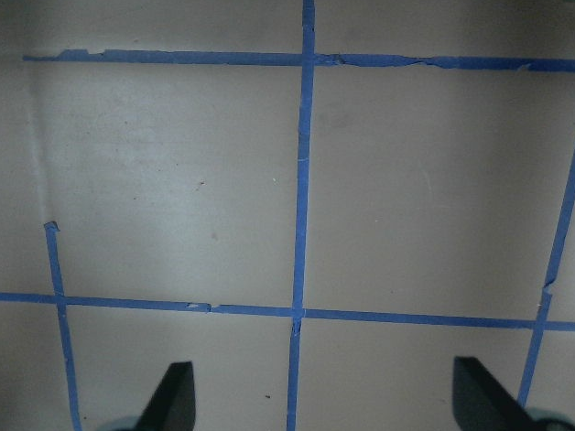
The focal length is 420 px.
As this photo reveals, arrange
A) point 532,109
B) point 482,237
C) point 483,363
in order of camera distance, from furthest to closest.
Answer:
point 483,363
point 482,237
point 532,109

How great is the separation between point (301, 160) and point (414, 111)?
10.6cm

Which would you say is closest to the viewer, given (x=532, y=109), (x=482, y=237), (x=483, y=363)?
(x=532, y=109)

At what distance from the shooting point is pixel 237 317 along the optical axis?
432mm

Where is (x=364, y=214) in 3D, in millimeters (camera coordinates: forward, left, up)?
(392, -72, 1)

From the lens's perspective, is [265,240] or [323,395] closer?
[265,240]

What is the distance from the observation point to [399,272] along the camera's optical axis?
0.41m

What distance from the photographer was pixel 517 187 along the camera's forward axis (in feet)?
1.23

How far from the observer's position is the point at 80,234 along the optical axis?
0.42 meters

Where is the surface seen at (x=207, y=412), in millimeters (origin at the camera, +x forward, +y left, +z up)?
(469, 89, -218)

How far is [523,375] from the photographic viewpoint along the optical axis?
1.411 ft

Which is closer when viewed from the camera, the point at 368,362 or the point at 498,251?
the point at 498,251

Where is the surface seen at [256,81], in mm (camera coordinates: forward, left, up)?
(364, 26, 115)

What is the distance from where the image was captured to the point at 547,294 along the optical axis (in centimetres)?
40.3

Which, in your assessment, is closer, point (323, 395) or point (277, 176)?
point (277, 176)

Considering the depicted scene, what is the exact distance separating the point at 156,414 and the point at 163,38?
0.33m

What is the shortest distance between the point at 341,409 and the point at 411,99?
327 mm

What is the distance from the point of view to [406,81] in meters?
0.36

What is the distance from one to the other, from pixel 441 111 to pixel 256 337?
0.921 ft

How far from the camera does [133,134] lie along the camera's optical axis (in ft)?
1.26

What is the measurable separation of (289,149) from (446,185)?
0.473 ft

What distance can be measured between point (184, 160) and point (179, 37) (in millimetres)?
104

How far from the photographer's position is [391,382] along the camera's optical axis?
44.2cm
